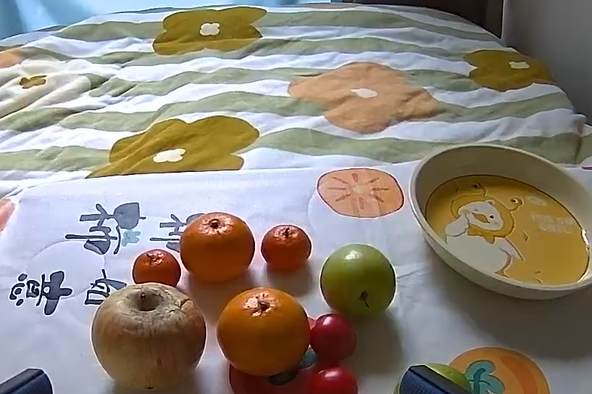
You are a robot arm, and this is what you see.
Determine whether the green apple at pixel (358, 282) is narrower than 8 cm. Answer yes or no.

yes

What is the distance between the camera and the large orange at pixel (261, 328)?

about 34.0 cm

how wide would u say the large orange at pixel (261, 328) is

about 6.0 cm

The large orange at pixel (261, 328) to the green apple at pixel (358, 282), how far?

about 7.9 cm

